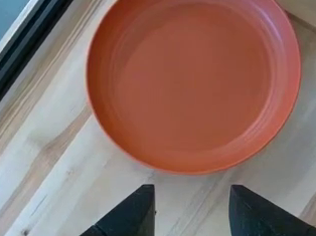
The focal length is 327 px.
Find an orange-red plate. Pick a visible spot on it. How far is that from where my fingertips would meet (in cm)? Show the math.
Where the fingertips would meet: at (196, 200), depth ≈ 11.0 cm
Orange-red plate: at (194, 64), depth ≈ 32.4 cm
Ahead = object depth - fingertip depth = 32.4 - 11.0 = 21.4 cm
Right of the fingertips ≈ 1.8 cm
Down from the fingertips ≈ -9.7 cm
Straight-line distance = √(ahead² + right² + down²) = √(21.4² + 1.8² + (-9.7)²) = 23.6 cm
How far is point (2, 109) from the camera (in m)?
0.36
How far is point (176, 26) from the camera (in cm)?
32.9
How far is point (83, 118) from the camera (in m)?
0.34
